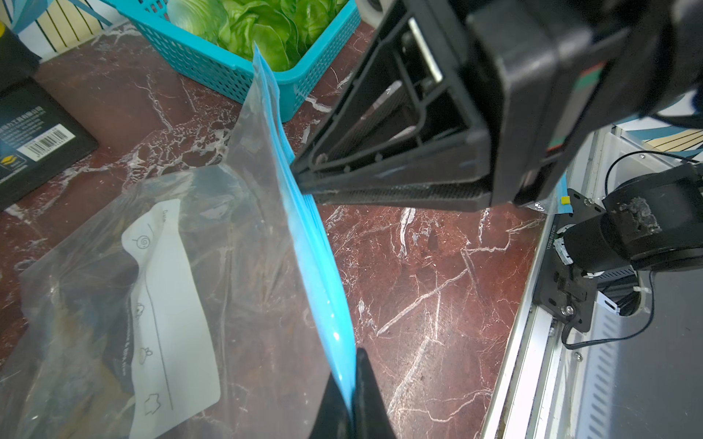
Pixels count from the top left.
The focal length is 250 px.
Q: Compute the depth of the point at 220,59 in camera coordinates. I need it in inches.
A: I'd estimate 10.0 in.
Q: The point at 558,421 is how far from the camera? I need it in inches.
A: 10.7 in.
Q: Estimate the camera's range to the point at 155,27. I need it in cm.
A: 25.6 cm or so.
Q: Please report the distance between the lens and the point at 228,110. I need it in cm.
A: 35.8 cm.
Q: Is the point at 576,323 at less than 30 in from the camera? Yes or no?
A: yes
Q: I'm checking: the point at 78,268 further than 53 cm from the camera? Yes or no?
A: no
